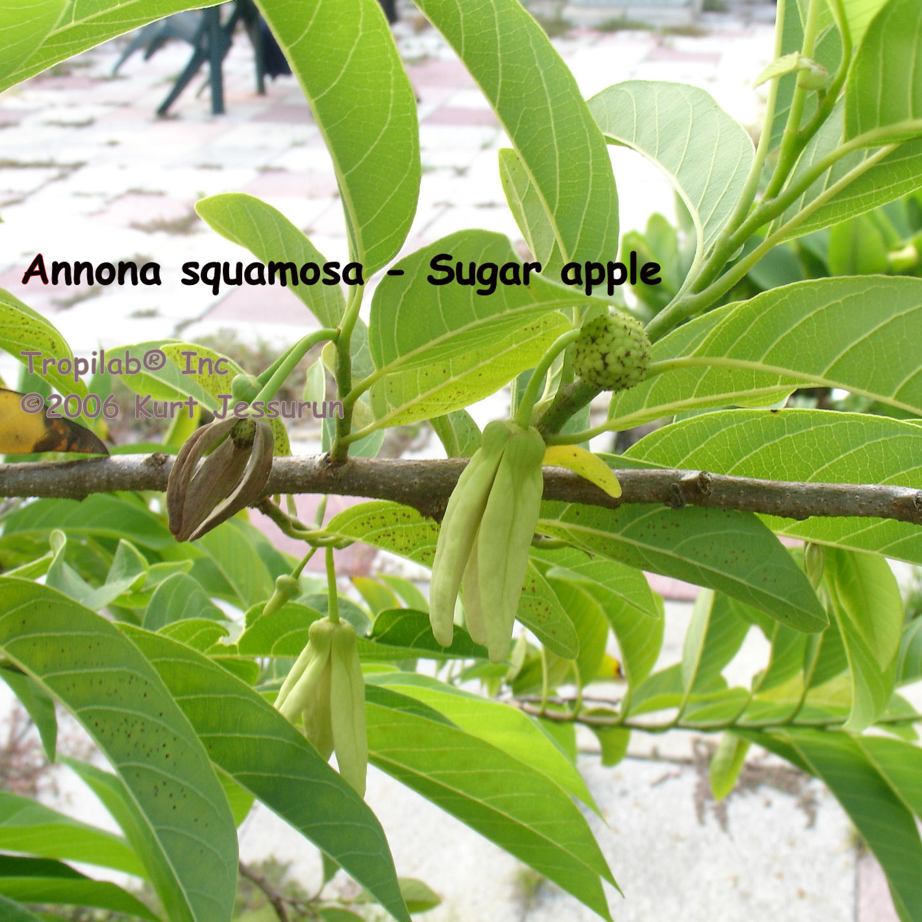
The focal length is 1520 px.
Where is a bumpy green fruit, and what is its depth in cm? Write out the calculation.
Position in the image: (612, 352)
Endpoints: (578, 374), (643, 328)
Span in pixels = sqrt((643 - 578)**2 + (374 - 328)**2) = 80 px
Actual span ~ 1.0 cm
Distance from the camera = focal length * actual span / span in pixels = 1520 * 1.0 / 80 = 19.0 cm
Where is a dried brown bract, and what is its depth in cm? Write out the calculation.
Position in the image: (218, 475)
Endpoints: (172, 532), (261, 421)
Span in pixels = sqrt((261 - 172)**2 + (532 - 421)**2) = 142 px
Actual span ~ 1.8 cm
Distance from the camera = focal length * actual span / span in pixels = 1520 * 1.8 / 142 = 19.3 cm
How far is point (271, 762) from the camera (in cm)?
21.6
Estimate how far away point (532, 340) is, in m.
0.198
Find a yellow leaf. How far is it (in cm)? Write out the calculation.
Position in the image: (584, 465)
Endpoints: (548, 447), (620, 486)
Span in pixels = sqrt((620 - 548)**2 + (486 - 447)**2) = 82 px
Actual span ~ 1.1 cm
Distance from the camera = focal length * actual span / span in pixels = 1520 * 1.1 / 82 = 20.4 cm
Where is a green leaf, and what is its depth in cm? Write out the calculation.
Position in the image: (697, 553)
Endpoints: (544, 505), (814, 593)
Span in pixels = sqrt((814 - 544)**2 + (593 - 505)**2) = 284 px
Actual span ~ 3.8 cm
Distance from the camera = focal length * actual span / span in pixels = 1520 * 3.8 / 284 = 20.3 cm
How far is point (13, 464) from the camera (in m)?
0.229
